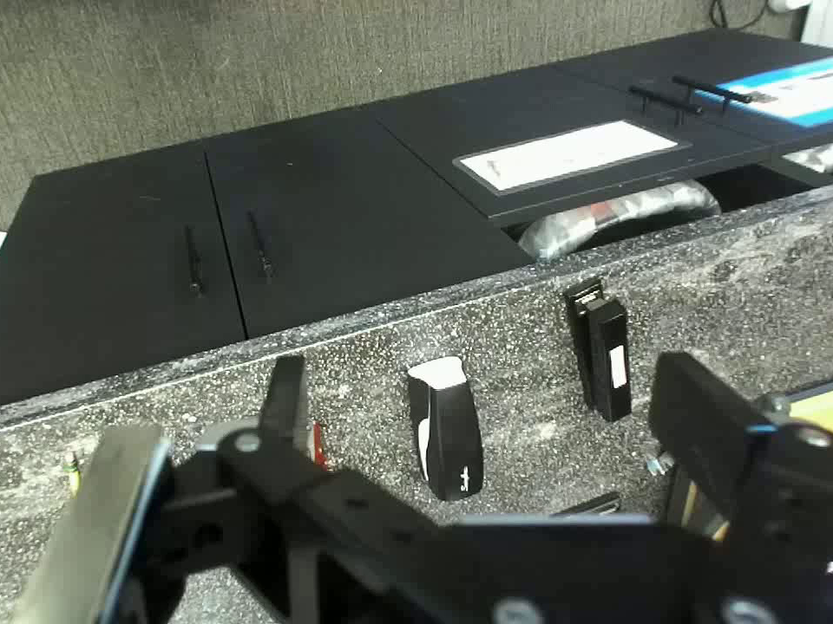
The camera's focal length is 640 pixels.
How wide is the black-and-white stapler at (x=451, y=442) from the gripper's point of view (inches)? 2.4 inches.
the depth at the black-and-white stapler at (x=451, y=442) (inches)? 22.8 inches.
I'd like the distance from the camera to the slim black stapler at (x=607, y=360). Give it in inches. 23.1 inches.
